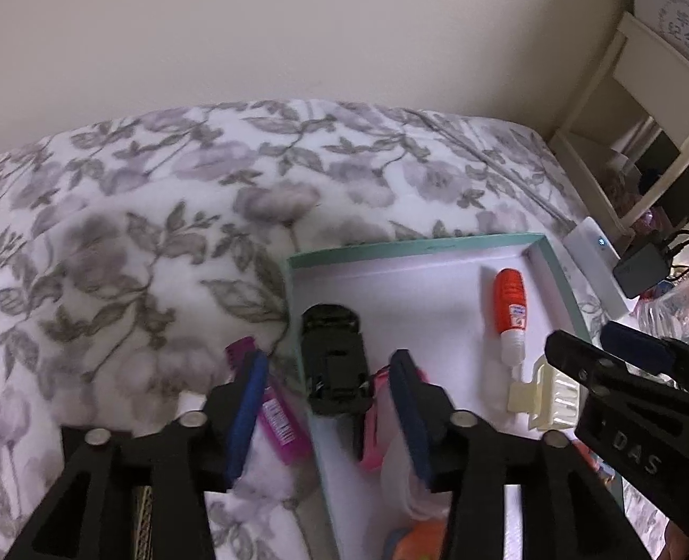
Query: Estimate how far from the lens the spot at pixel x=430, y=157 is.
Result: Around 315 millimeters.
Query: What is the distance between the spot at pixel x=131, y=313 and the spot at pixel x=332, y=365, measured point to point?
Result: Approximately 141 millimeters.
Query: Which is nearer in depth, the spot at pixel x=318, y=190 or the spot at pixel x=202, y=393?
Result: Closer: the spot at pixel x=202, y=393
Query: Using depth, how far is the spot at pixel x=187, y=278 from the spot at pixel x=438, y=157?
Result: It comes to 268 millimeters.
Query: Out of the spot at pixel x=438, y=157 and the spot at pixel x=131, y=313, which is closer in?
Result: I'd say the spot at pixel x=131, y=313.
